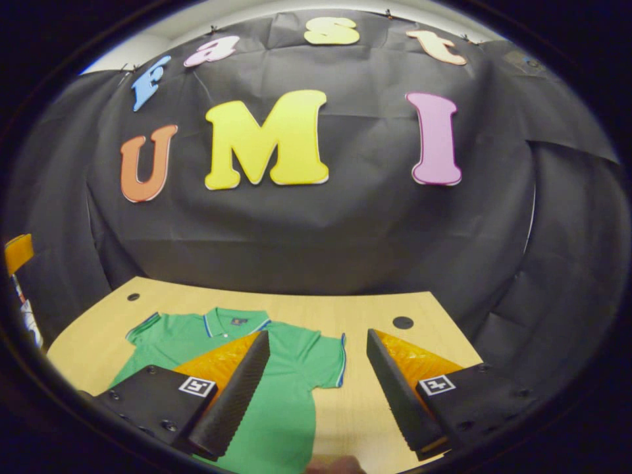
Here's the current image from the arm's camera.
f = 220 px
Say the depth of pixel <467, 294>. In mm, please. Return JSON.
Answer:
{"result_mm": 557}
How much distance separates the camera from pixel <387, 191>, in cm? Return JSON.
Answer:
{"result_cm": 49.7}
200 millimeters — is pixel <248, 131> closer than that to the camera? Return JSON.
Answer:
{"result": false}
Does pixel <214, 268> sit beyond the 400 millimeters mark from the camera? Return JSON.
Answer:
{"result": true}
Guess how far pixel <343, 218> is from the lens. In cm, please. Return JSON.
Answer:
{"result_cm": 52.9}
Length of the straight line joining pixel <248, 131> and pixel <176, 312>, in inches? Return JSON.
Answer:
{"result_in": 24.4}
